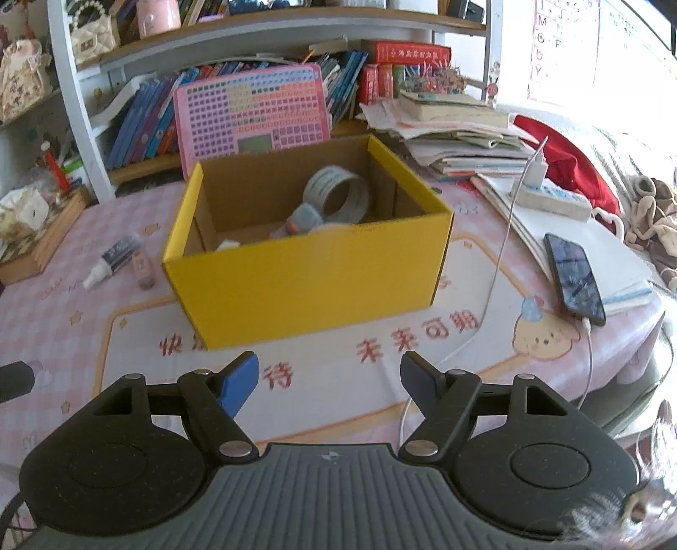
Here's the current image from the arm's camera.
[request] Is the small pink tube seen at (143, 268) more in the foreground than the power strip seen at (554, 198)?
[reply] Yes
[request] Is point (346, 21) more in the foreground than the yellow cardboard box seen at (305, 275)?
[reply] No
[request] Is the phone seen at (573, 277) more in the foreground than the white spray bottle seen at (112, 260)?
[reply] Yes
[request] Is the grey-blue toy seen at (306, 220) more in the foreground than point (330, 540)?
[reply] No
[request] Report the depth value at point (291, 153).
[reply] 39 cm
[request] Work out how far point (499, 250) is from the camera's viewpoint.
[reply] 39 cm
